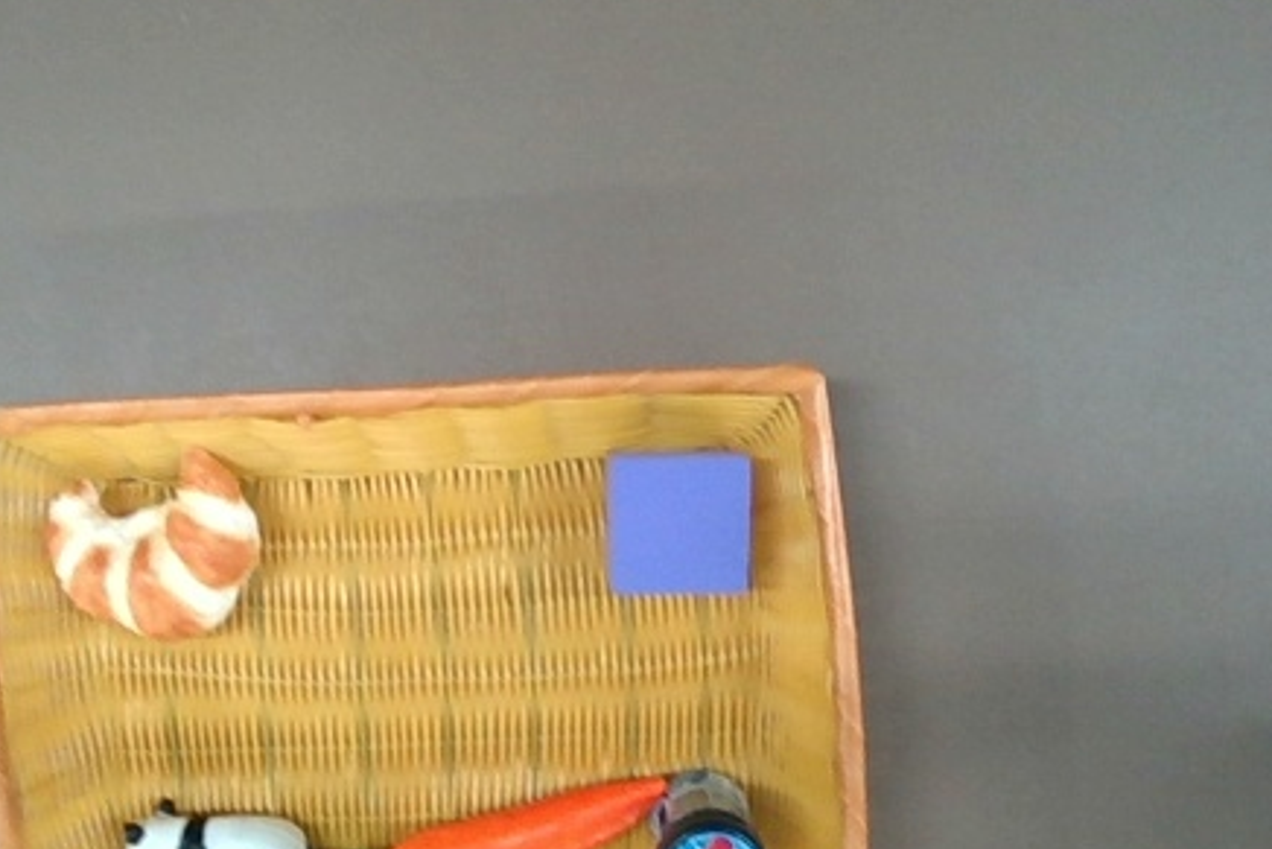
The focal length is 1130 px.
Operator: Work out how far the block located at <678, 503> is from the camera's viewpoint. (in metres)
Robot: 0.492 m
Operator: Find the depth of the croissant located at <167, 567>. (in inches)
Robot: 20.4 in
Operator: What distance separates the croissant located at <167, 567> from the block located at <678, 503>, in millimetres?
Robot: 234 mm
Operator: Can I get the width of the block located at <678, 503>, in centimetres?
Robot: 6.2 cm
